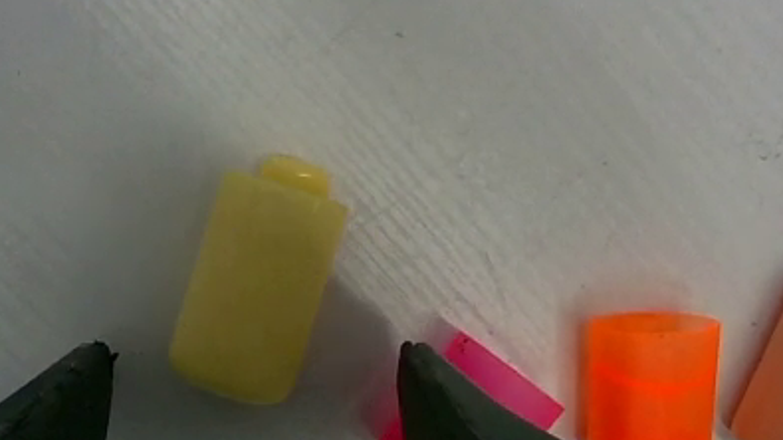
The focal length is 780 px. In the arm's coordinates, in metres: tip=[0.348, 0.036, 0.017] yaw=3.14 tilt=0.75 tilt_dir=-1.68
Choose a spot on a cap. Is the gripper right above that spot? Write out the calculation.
Cap: at (649, 371)
Going straight down, the gripper lands at: (265, 361)
Gap right in the picture ~ 0.076 m
Gap up in the picture ~ -0.003 m
Picture right, in the arm's axes = (cos(yaw), sin(yaw)) = (cos(3.14), sin(3.14)) = (-1.000, 0.002)
Picture up, in the arm's axes = (-sin(yaw), cos(yaw)) = (-0.002, -1.000)
Move = gap right * picture right + gap up * picture up = 0.076 * (-1.000, 0.002) + (-0.003) * (-0.002, -1.000) = (-0.076, 0.003) m
Goal = tip + move = (0.348, 0.036) + (-0.076, 0.003) = (0.272, 0.039) m
Length of the move = sqrt((-0.076)**2 + 0.003**2) = 0.076 m
Lined up (within 0.02 m)? 0.076 >= 0.02, so no
